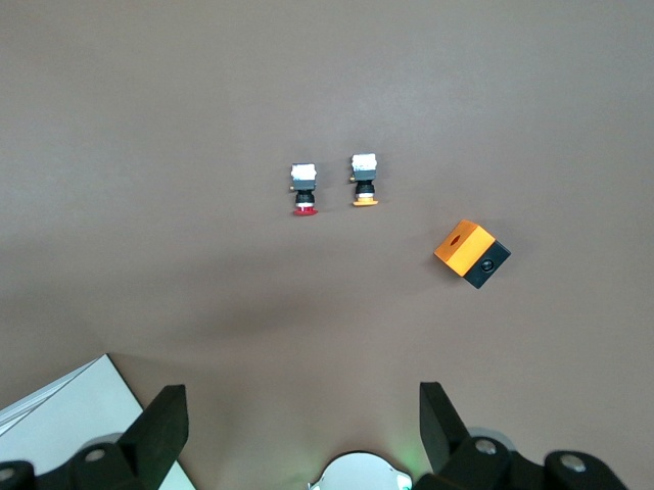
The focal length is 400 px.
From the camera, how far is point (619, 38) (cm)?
Maybe 57.1 centimeters.
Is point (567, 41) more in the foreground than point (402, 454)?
Yes.
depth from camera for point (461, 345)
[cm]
Its depth is about 67.2 centimeters.
